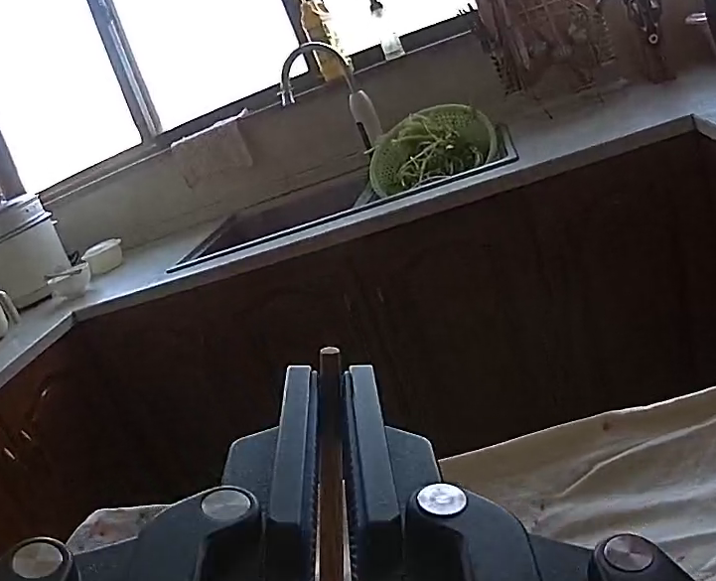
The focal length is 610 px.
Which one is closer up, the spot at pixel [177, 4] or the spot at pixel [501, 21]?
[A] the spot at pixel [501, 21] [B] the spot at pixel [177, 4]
A
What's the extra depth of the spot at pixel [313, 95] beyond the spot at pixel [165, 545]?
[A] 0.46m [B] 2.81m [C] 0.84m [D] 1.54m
D
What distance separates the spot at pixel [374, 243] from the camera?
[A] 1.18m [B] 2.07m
A
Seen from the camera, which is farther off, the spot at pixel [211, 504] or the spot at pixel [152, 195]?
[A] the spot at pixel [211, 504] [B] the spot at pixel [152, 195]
B
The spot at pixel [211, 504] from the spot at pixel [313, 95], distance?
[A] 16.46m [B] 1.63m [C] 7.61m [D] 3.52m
B
